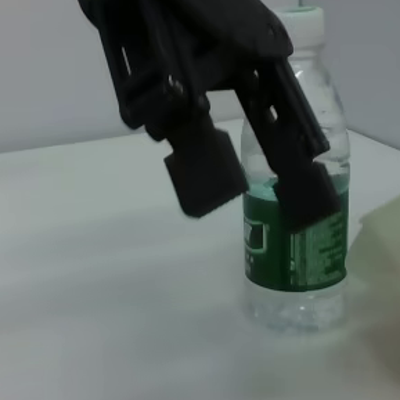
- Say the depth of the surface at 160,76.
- Looks like 289 mm.
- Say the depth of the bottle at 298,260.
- Looks like 452 mm.
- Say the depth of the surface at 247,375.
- Looks like 436 mm.
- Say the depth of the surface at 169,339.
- Looks like 475 mm.
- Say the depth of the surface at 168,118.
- Looks like 295 mm.
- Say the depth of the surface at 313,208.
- Looks like 350 mm.
